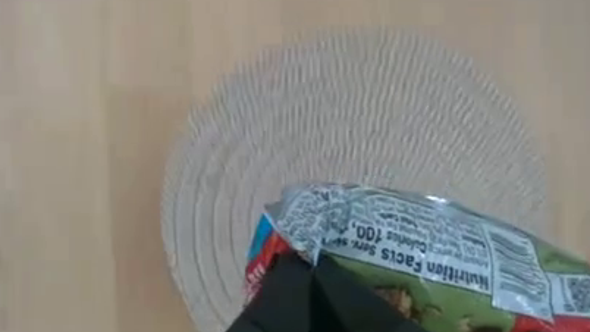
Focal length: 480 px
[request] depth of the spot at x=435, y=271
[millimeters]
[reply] ~115 mm
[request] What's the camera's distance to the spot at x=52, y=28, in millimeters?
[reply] ~235 mm
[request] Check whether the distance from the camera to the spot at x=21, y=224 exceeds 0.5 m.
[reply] no
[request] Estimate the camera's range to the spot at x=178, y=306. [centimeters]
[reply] ~23.5 cm
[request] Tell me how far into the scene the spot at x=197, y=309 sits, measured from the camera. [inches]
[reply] ~9.2 in
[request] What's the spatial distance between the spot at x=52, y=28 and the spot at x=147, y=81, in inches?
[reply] ~2.2 in
